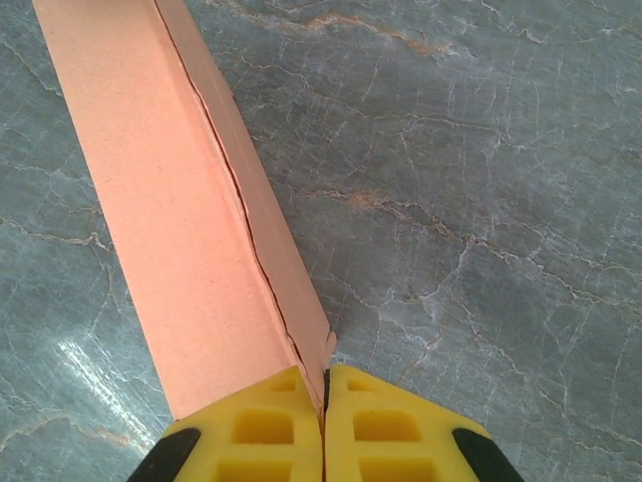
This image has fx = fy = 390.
So how far away from us is the box located at column 171, row 201 in this picture, in inches? Just the number.
=> 4.4
What is the distance between the camera and the spot at pixel column 417, row 172, in inches? Just the number.
=> 8.6
Please determine how far apart the spot at pixel column 361, row 135 and the box located at column 171, row 201 are. (Unit: inches) Just the number.
=> 5.4
Would the spot at pixel column 243, row 392 be farther from the viewpoint than the spot at pixel column 490, row 16?
=> No.
